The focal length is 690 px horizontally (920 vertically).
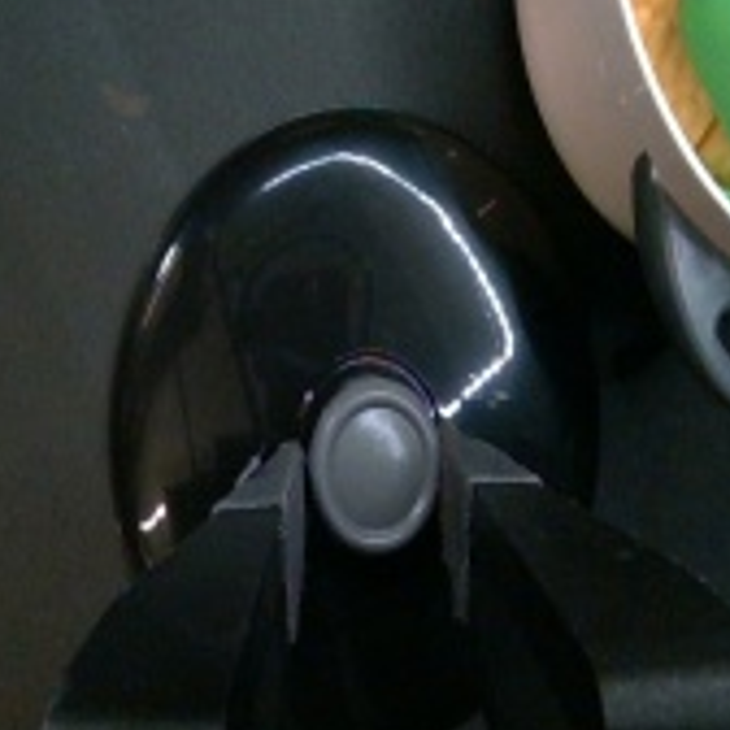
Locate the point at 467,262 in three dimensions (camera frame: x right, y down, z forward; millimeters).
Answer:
(22, -17, 153)

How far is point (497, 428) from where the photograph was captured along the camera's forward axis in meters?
0.153

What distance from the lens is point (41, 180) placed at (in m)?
0.158

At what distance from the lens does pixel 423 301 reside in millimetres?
151

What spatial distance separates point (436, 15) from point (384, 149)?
36mm

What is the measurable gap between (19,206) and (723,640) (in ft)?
0.506

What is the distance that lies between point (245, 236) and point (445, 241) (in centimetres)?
4.4

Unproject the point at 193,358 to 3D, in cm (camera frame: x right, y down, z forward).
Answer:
(-3.8, -0.1, 14.9)

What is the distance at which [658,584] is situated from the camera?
0.290 ft

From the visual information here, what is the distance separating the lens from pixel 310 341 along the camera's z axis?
150 mm

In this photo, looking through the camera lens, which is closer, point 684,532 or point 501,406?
point 501,406

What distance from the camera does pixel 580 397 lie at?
16.7 centimetres

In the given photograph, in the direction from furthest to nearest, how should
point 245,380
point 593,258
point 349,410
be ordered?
point 593,258, point 245,380, point 349,410

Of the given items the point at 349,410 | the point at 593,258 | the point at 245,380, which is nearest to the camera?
the point at 349,410

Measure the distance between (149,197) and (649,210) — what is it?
0.357 feet

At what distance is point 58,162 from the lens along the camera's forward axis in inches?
6.22

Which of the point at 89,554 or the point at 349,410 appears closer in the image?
the point at 349,410

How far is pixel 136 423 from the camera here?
5.93 inches

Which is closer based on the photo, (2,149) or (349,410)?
(349,410)

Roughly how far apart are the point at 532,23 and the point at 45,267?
4.64 inches

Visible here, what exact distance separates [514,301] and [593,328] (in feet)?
0.102

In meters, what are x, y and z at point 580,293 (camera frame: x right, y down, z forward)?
(0.054, -0.013, 0.174)

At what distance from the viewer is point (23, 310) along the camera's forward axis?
158 millimetres
